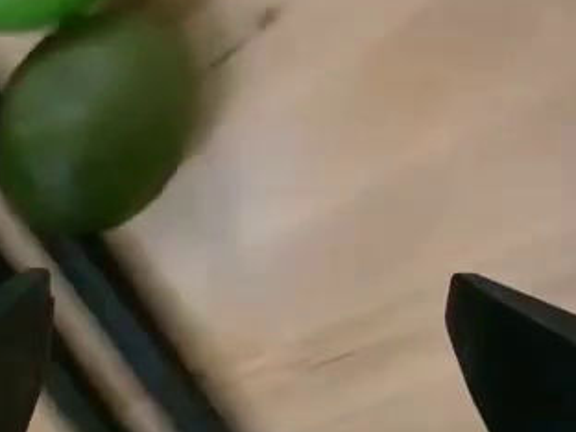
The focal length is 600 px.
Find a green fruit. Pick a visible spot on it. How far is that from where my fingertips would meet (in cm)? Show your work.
Where the fingertips would meet: pixel (265, 301), depth ≈ 11.0 cm
Green fruit: pixel (102, 91), depth ≈ 20.4 cm
Ahead = object depth - fingertip depth = 20.4 - 11.0 = 9.4 cm
Right of the fingertips ≈ -4.7 cm
Down from the fingertips ≈ -5.5 cm
Distance = √(ahead² + right² + down²) = √(9.4² + (-4.7)² + (-5.5)²) = 11.9 cm
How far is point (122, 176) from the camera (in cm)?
21.6
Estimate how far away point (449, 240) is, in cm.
21.8
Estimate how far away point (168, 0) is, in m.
0.224
